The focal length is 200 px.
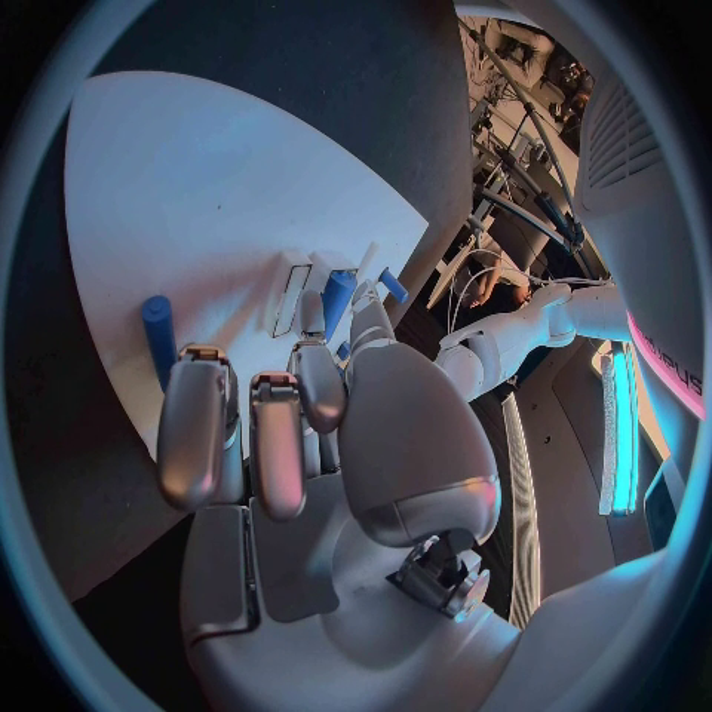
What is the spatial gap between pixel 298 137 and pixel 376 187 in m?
0.088

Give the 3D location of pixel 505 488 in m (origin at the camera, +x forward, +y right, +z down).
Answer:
(1.472, 1.538, 1.065)

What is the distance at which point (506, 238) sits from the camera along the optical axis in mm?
1040

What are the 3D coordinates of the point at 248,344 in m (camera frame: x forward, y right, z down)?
(0.149, -0.082, -0.007)

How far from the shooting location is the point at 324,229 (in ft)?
0.439

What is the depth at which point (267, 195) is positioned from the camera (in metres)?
0.085

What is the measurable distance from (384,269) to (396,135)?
145 millimetres

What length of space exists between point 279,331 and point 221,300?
55mm

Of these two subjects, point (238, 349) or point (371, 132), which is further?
point (238, 349)

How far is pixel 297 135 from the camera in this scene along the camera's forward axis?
0.241 feet

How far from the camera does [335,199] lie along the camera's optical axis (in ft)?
0.403

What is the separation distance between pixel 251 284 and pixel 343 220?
3.16 inches

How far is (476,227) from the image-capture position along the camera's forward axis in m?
1.055

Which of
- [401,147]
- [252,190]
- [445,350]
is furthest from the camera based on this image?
[445,350]

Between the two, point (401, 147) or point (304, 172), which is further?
point (401, 147)

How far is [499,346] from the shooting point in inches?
12.48

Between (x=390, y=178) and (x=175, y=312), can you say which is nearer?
(x=175, y=312)

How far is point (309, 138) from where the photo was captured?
0.258ft

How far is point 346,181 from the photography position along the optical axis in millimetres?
118

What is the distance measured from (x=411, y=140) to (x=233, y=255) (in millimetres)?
167

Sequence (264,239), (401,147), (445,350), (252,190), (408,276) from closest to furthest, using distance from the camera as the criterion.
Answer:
(252,190) → (264,239) → (401,147) → (445,350) → (408,276)

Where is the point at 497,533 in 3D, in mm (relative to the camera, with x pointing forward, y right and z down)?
(1079, 1155, 1121)
